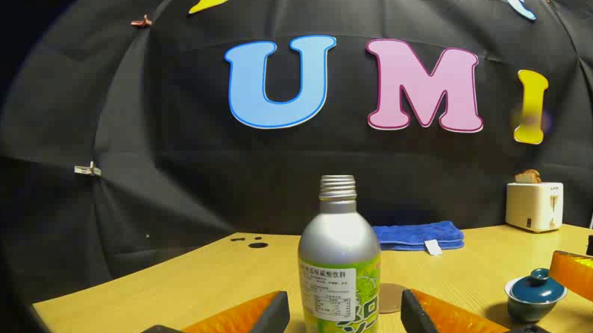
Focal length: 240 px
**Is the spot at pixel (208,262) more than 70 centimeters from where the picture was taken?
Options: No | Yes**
No

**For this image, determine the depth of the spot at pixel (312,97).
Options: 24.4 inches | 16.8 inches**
24.4 inches

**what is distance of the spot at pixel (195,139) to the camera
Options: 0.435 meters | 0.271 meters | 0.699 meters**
0.699 meters

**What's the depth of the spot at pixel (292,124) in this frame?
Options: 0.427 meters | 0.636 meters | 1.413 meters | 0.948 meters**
0.636 meters

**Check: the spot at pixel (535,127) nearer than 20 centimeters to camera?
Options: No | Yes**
No

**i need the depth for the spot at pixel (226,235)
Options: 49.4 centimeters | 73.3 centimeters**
73.3 centimeters

